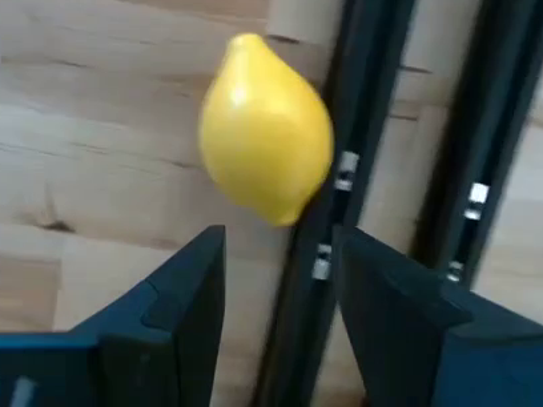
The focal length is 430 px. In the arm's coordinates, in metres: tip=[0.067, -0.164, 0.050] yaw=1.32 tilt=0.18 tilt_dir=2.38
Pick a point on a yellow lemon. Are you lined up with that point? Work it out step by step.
Yellow lemon: pixel (266, 128)
Spot straight below the gripper: (262, 204)
Error right in the image: about 0.000 m
Error up in the image: about 0.026 m
Image right, in the arm's axes = (cos(yaw), sin(yaw)) = (cos(1.32), sin(1.32)) = (0.248, 0.969)
Image up, in the arm's axes = (-sin(yaw), cos(yaw)) = (-0.969, 0.248)
Move = error right * image right + error up * image up = 0.000 * (0.248, 0.969) + 0.026 * (-0.969, 0.248) = (-0.025, 0.006) m
Goal = tip + move = (0.067, -0.164) + (-0.025, 0.006) = (0.042, -0.158) m
Distance to move = sqrt((-0.025)^2 + 0.006^2) = 0.026 m
Lined up (within 0.02 m)? 0.026 >= 0.02, so no
